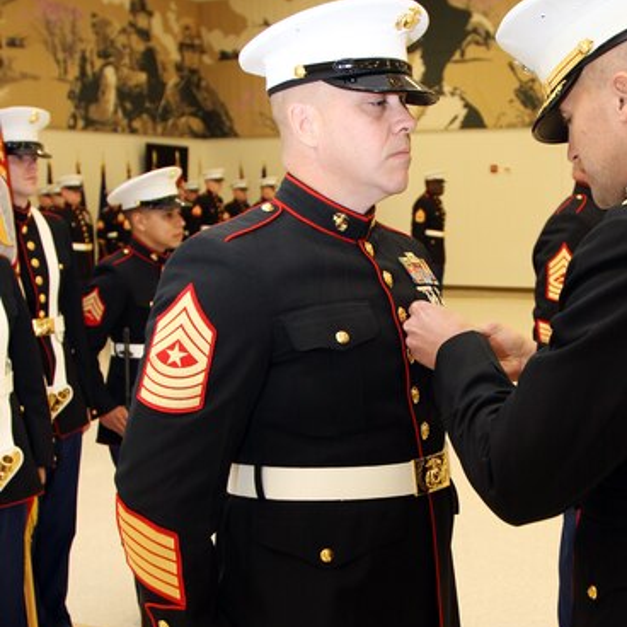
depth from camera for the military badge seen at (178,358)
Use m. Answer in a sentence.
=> In this image, the depth of the military badge seen at (178,358) is roughly 1.75 metres.
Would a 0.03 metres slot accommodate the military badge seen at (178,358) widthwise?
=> No.
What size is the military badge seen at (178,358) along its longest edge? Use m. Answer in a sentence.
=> The physical length of the military badge seen at (178,358) comes to roughly 0.15 metres.
